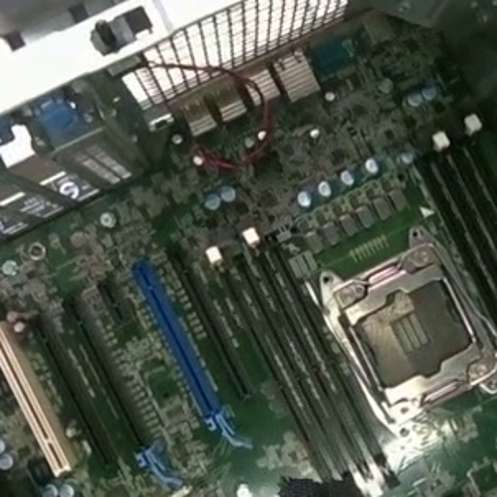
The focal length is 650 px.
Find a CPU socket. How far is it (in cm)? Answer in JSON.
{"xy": [413, 334], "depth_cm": 36.0}
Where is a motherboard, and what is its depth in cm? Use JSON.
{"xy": [323, 295], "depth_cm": 35.7}
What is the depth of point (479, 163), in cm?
36.1
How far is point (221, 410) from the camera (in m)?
0.348
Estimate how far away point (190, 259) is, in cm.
35.4
